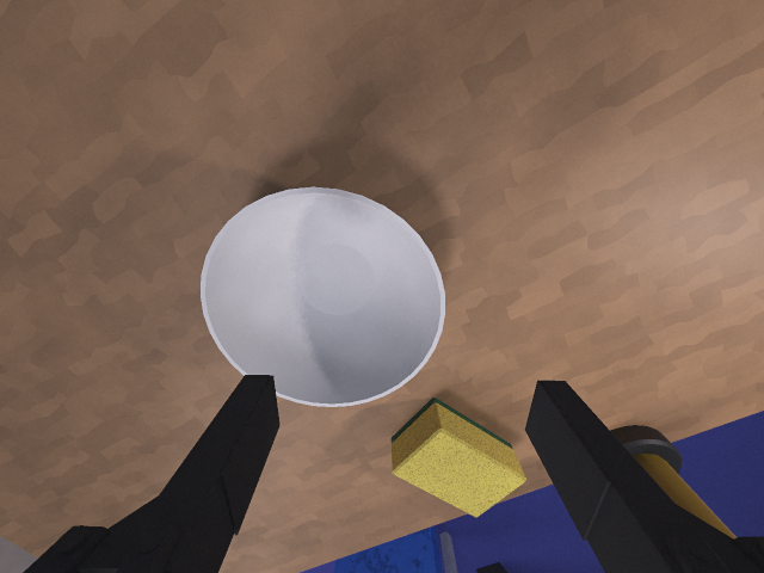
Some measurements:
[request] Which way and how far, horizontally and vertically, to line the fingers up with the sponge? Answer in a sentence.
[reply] To aim the arm at the sponge, jog it 6 cm right and 16 cm down.
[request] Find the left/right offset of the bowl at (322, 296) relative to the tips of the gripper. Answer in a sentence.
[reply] The TCP must translate sideways to align with the bowl, by 6 cm left.
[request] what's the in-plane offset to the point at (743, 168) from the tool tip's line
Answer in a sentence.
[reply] In the wrist camera view, aligning the jaws with the point at (743, 168) takes a move of 25 cm right and 8 cm up.
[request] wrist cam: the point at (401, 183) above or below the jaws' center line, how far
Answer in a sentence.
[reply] In the gripper's frame, the point at (401, 183) sits relative to its pointing line, up or down, at 7 cm up.
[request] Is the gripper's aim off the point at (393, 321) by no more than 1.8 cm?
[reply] no
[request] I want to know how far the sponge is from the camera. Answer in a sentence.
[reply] The distance from the camera to the sponge is 28 cm.
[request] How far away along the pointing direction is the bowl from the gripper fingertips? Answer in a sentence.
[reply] Along where the gripper points, the separation between its tips and the bowl is 14 cm.
